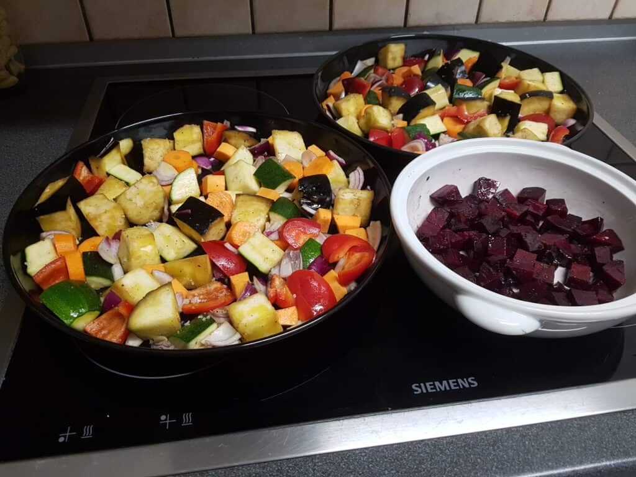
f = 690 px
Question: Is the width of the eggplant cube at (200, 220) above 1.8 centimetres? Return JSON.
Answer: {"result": true}

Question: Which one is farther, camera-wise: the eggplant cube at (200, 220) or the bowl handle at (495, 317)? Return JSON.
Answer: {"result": "eggplant cube"}

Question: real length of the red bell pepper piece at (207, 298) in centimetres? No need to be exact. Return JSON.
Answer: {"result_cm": 4}

